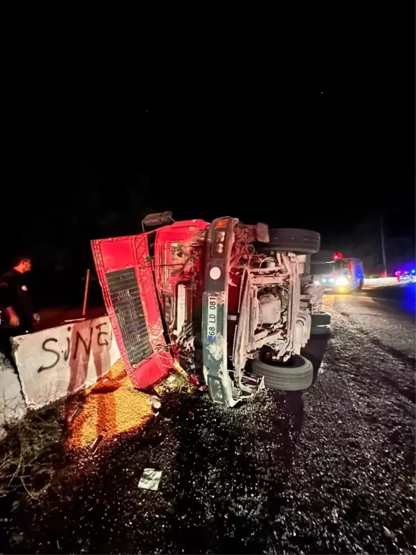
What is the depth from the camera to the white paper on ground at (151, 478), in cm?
238.7
